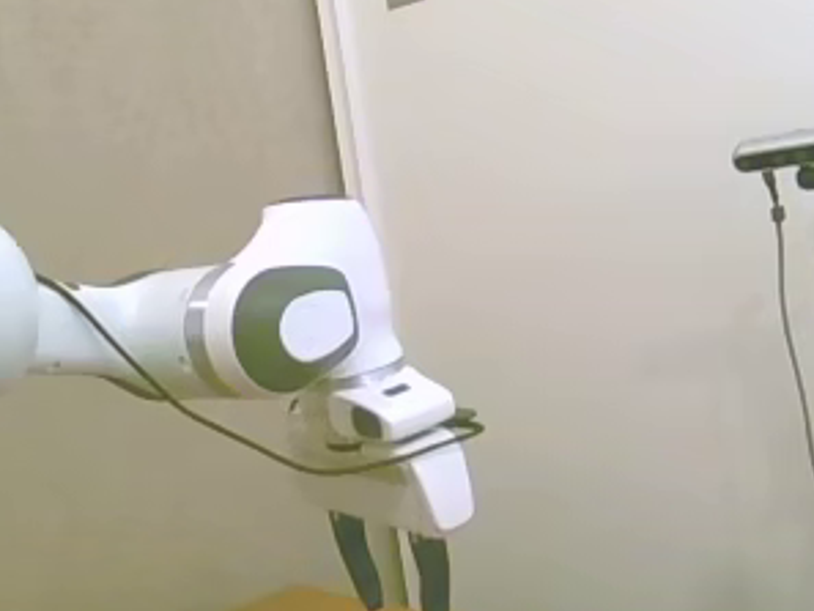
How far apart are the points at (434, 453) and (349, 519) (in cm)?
15.3
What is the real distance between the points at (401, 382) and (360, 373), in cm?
3.3
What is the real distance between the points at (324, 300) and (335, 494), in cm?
20.5
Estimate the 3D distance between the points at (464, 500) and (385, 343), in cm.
13.2
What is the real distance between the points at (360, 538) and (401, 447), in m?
0.163
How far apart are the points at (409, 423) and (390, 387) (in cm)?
4.4
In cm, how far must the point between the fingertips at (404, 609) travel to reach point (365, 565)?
5.2
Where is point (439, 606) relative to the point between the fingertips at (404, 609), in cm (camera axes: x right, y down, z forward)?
3.0, -0.8, -4.2
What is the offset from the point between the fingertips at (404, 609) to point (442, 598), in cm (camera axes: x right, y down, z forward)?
3.3, -1.5, -4.3
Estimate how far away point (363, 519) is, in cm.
91.1
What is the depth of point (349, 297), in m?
0.751
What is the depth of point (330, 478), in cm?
88.0
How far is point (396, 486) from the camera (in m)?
0.808
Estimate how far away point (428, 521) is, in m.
0.790
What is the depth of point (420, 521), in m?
0.799
